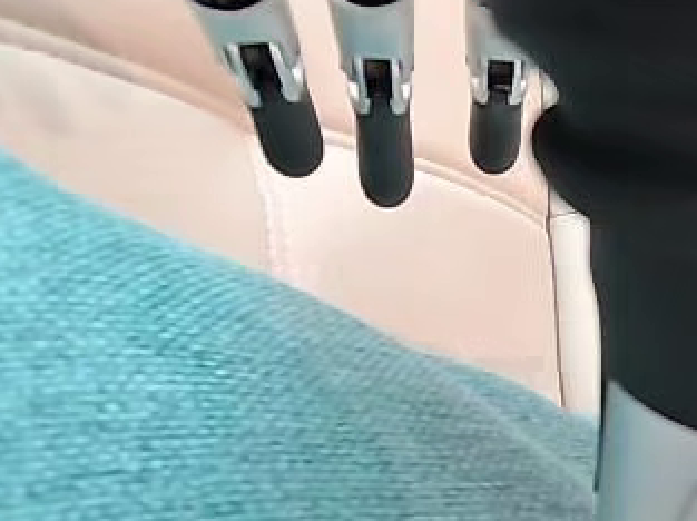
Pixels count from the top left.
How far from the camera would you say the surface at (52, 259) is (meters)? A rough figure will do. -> 0.11 m.
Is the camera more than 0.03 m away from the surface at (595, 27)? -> Yes.
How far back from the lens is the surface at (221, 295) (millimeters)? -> 115 mm.
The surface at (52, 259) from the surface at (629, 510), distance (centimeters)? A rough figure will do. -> 9 cm.
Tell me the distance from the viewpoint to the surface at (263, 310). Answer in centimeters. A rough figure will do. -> 12 cm.
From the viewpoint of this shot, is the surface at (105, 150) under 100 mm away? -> No.
